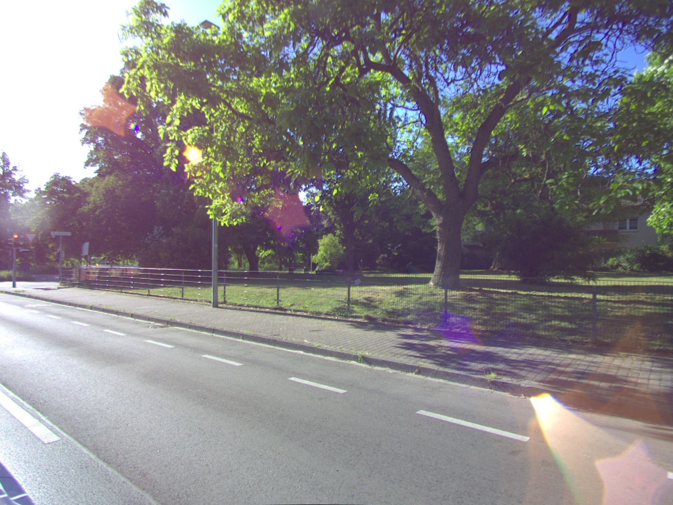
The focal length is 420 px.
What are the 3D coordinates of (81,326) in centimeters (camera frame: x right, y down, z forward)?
(-647, 182, 1037)

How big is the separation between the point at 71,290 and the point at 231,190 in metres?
15.0

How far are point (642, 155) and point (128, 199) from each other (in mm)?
23983

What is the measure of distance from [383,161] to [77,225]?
2426cm

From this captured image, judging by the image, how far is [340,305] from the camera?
456 inches

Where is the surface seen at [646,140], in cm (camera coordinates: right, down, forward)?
(498, -175, 699)

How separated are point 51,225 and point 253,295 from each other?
18265 millimetres

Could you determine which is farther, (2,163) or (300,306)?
(2,163)

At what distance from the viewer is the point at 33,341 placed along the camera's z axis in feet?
26.3

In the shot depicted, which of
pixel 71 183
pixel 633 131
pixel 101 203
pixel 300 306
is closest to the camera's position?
pixel 633 131

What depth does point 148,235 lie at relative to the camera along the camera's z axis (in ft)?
80.2

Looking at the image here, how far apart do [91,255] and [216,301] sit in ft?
66.3

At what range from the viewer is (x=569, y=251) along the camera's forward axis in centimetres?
1537

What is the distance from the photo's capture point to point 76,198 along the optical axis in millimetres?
25134

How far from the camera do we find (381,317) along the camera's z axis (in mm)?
10080

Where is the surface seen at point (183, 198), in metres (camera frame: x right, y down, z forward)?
(-8.72, -2.98, 23.46)

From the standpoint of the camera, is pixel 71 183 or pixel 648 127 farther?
pixel 71 183

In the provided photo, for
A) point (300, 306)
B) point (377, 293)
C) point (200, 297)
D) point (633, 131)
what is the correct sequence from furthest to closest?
1. point (200, 297)
2. point (377, 293)
3. point (300, 306)
4. point (633, 131)

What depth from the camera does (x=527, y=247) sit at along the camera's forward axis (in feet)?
55.3

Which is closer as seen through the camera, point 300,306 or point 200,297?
point 300,306

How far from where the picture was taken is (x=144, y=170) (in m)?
28.1

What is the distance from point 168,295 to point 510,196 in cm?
1420

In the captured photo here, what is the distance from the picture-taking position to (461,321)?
29.9 feet
